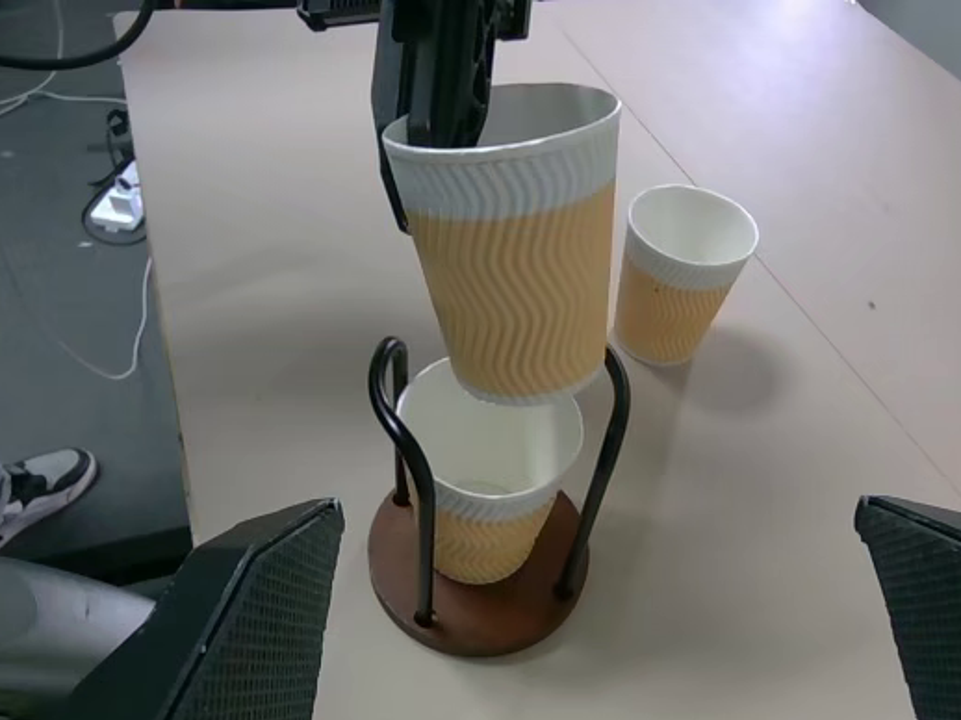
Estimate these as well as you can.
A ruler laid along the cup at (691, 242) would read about 98 mm.
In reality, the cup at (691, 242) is 59 mm wide.
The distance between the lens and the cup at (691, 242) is 420 mm.
